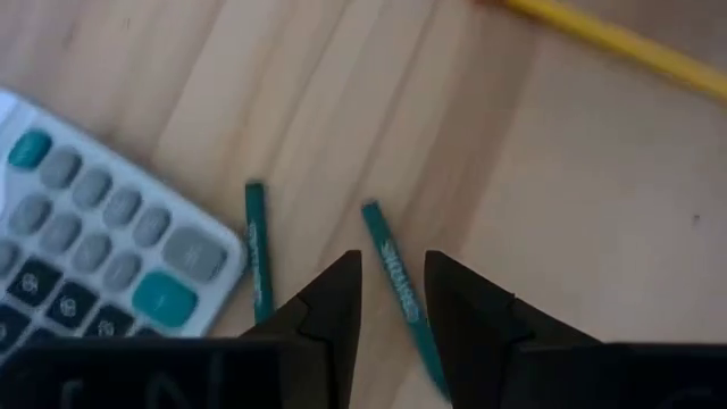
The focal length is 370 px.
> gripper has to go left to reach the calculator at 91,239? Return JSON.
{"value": true}
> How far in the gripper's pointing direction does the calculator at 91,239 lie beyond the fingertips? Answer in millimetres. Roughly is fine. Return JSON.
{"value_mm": 35}
